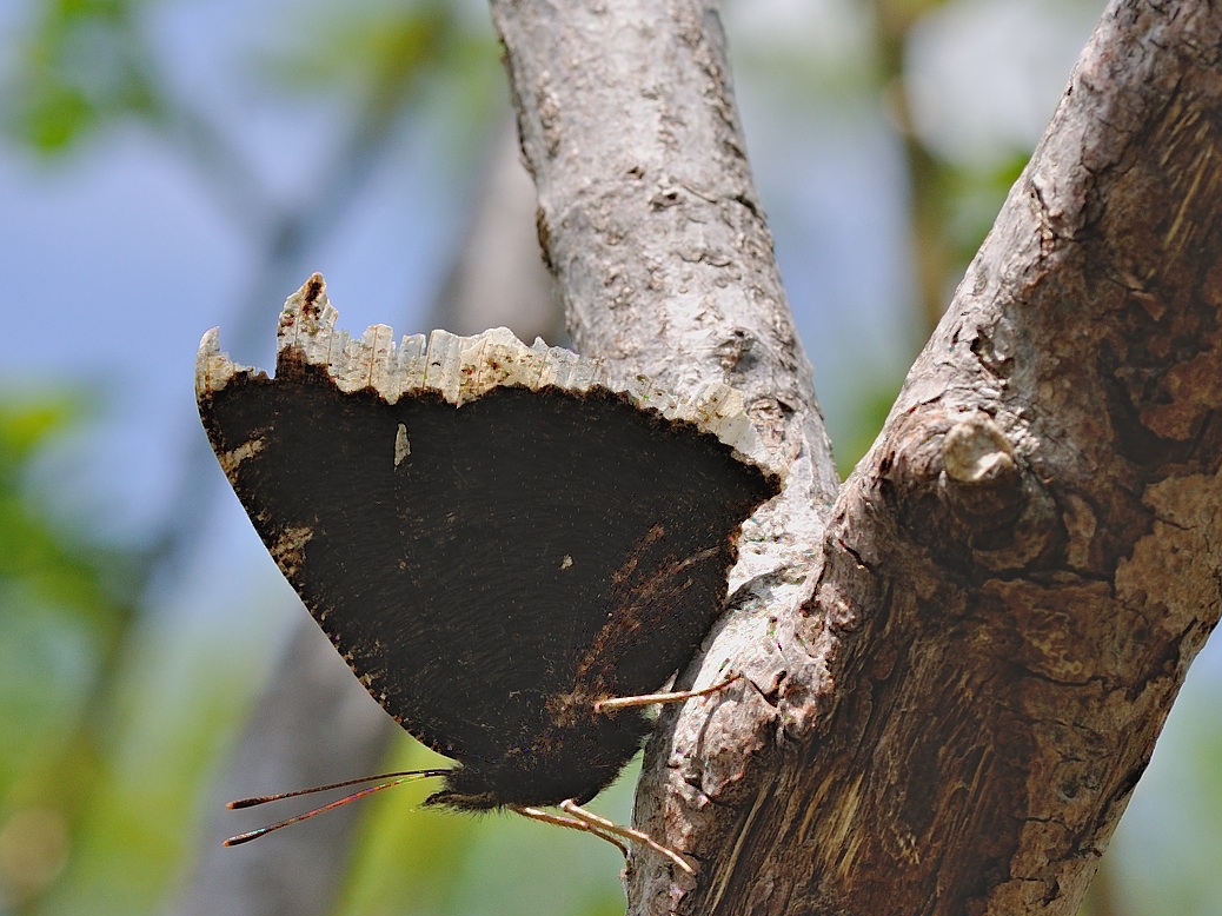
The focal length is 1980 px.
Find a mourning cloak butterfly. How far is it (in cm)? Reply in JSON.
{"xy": [490, 535], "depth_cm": 14.3}
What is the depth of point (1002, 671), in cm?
11.6
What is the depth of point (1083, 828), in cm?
11.9
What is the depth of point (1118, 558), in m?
0.112
